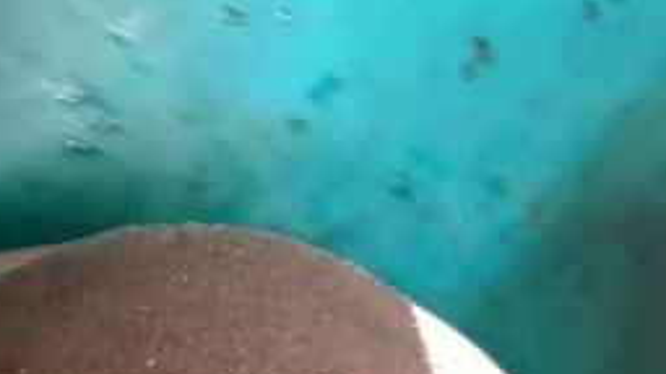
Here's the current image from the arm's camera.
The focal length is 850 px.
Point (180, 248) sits eight centimetres from the camera.
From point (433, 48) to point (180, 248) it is seven centimetres.
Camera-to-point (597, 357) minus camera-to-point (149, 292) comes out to ten centimetres.
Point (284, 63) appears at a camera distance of thirteen centimetres.
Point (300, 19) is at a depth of thirteen centimetres.
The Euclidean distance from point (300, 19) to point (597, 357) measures nine centimetres.
